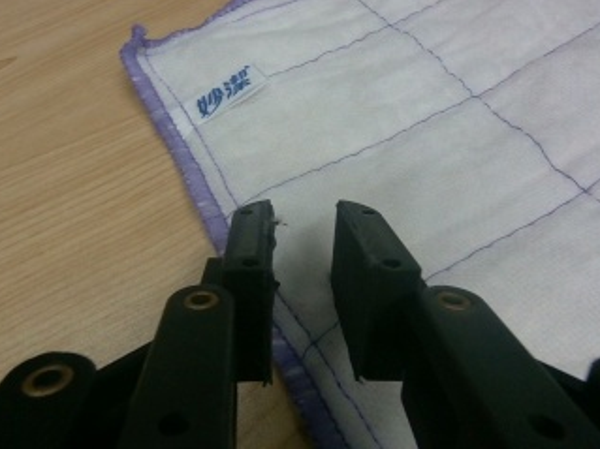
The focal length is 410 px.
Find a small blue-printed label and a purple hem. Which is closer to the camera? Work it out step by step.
Small blue-printed label: at (228, 92), depth ≈ 15.1 cm
Purple hem: at (301, 387), depth ≈ 9.9 cm
Compare the depths: 9.9 < 15.1
Closer to the camera: purple hem
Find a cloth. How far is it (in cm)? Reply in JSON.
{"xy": [457, 111], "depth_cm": 13.5}
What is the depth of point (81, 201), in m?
0.133
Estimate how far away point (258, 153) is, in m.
0.135
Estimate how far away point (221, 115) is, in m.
0.145
